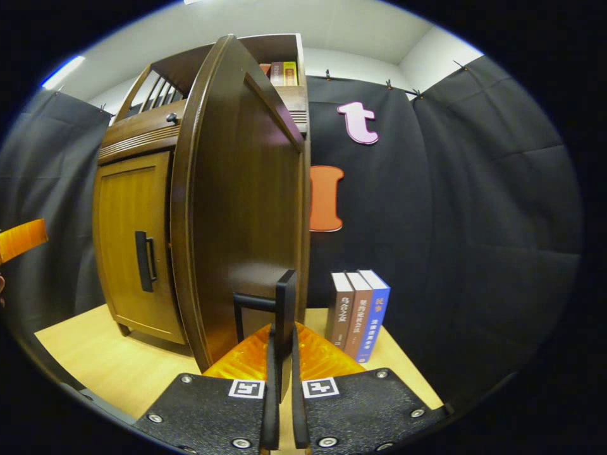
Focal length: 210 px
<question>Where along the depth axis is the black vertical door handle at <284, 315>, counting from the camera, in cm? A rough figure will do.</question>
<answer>11 cm from the camera.</answer>
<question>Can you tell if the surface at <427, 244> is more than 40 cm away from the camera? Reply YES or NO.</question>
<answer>YES</answer>
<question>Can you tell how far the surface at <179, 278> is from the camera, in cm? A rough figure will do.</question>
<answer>Roughly 10 cm.</answer>
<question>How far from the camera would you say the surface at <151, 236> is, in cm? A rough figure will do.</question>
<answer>Close to 35 cm.</answer>
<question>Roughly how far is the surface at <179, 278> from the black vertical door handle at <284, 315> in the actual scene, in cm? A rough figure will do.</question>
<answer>Straight line: 7 cm.</answer>
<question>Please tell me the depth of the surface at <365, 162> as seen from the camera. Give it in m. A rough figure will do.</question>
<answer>It's 0.87 m away.</answer>
